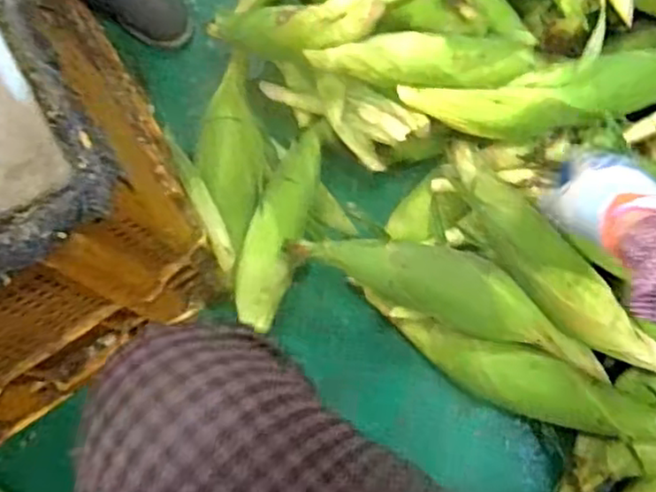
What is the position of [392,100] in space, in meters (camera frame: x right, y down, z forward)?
(0.073, -0.164, 0.742)

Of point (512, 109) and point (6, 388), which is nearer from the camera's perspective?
point (512, 109)

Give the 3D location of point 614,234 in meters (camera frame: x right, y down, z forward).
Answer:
(0.220, -0.008, 0.500)

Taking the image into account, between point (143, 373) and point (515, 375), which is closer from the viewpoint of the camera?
point (143, 373)

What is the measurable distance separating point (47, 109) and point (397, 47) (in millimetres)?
357

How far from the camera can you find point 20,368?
0.826m

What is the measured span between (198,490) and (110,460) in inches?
1.78

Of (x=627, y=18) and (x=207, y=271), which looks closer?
(x=627, y=18)

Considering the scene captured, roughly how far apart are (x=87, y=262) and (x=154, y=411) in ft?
1.161

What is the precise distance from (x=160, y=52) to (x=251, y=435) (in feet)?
2.721

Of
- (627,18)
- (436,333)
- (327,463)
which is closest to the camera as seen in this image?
(327,463)

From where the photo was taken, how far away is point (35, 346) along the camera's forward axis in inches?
31.81

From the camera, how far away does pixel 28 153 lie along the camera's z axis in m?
0.614

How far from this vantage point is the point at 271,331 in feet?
2.788

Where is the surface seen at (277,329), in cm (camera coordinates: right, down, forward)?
(-5.8, 9.8, 85.8)

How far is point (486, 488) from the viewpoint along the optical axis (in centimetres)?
81.6

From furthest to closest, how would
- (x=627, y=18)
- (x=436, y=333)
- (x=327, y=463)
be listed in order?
(x=436, y=333) → (x=627, y=18) → (x=327, y=463)

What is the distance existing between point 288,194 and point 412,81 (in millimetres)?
221

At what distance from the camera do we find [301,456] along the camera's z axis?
0.351 metres

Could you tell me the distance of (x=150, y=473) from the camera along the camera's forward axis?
13.41 inches

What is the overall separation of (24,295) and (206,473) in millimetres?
447

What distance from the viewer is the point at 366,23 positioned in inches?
27.97

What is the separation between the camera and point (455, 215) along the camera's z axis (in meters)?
0.809
